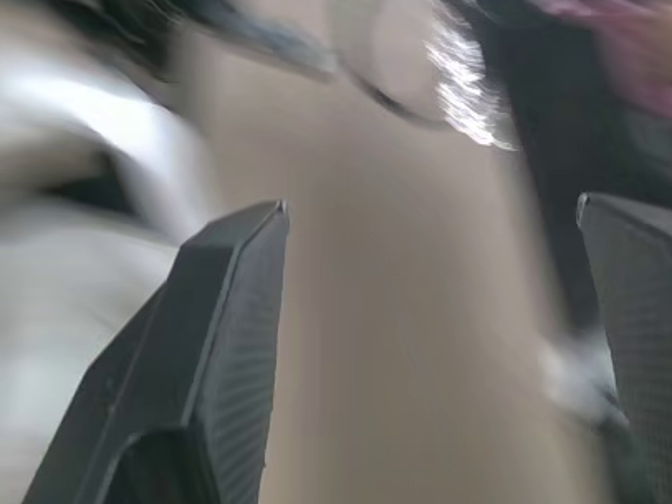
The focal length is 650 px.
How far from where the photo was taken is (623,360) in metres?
0.087

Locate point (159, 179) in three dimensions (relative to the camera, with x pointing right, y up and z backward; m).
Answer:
(-0.066, 0.028, -0.251)

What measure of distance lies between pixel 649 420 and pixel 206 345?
53 mm

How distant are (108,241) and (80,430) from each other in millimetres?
178

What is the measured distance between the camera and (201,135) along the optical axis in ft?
0.892

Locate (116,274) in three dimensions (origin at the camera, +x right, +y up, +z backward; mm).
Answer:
(-73, -7, -224)

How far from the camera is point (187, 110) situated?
27.6 cm

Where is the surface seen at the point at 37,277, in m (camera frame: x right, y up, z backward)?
(-0.095, -0.008, -0.215)

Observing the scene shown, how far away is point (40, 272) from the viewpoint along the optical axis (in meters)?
0.216

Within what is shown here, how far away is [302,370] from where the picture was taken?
229mm

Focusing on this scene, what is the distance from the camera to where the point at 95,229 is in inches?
9.10

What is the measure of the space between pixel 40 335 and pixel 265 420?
0.471 ft

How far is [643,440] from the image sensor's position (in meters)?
0.081

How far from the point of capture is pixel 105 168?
0.245 metres

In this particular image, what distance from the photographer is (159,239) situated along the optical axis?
23.7 cm

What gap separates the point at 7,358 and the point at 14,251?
1.47 inches
